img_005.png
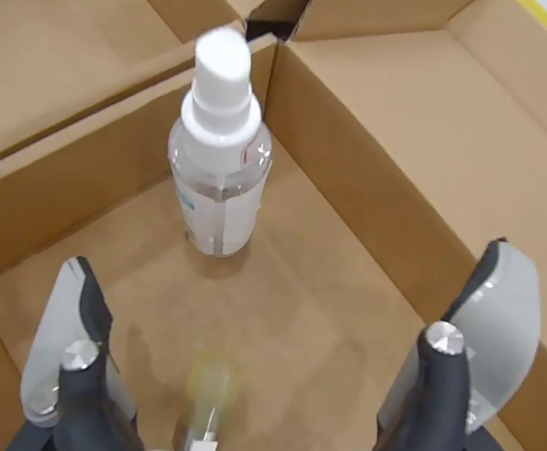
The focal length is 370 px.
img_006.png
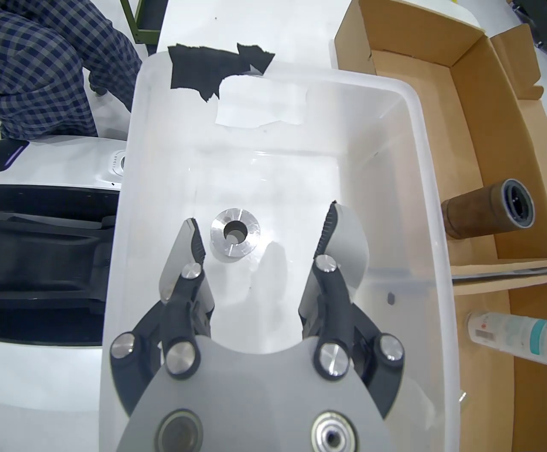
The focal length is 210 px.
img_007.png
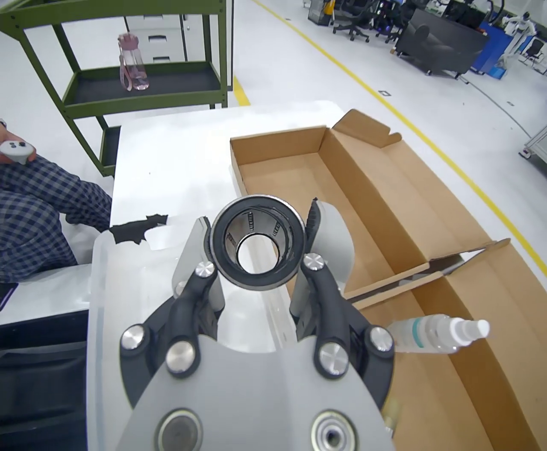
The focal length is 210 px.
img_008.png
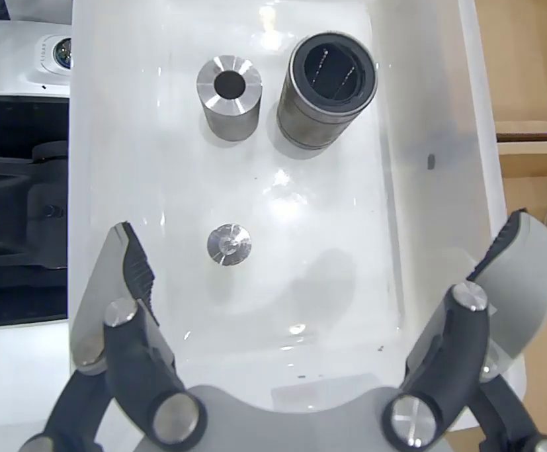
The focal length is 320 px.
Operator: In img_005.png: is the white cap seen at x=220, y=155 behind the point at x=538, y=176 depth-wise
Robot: no
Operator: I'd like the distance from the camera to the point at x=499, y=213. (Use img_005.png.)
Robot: 19.1 centimeters
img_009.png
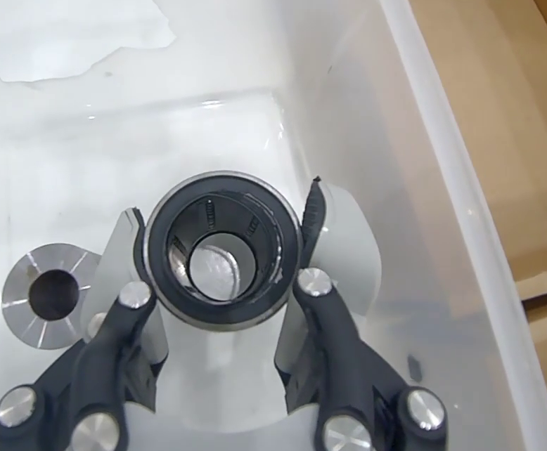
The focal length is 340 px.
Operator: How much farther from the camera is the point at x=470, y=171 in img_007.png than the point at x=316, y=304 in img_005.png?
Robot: 128.9 centimeters
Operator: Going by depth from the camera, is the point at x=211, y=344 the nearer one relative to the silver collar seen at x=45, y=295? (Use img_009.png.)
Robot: no
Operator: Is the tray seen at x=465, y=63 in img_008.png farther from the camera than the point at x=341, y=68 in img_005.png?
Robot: no
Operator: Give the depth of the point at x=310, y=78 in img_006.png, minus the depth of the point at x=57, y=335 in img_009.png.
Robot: 3.0 centimeters
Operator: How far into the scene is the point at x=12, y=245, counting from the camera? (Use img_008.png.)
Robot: 52.1 centimeters
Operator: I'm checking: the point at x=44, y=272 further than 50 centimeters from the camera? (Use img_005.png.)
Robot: no
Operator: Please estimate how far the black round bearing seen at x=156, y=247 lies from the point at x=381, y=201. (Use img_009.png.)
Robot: 8.4 centimeters
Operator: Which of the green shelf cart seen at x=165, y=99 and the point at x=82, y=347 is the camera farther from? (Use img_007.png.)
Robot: the green shelf cart seen at x=165, y=99
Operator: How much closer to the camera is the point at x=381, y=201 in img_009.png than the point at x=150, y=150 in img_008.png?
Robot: 9.7 centimeters
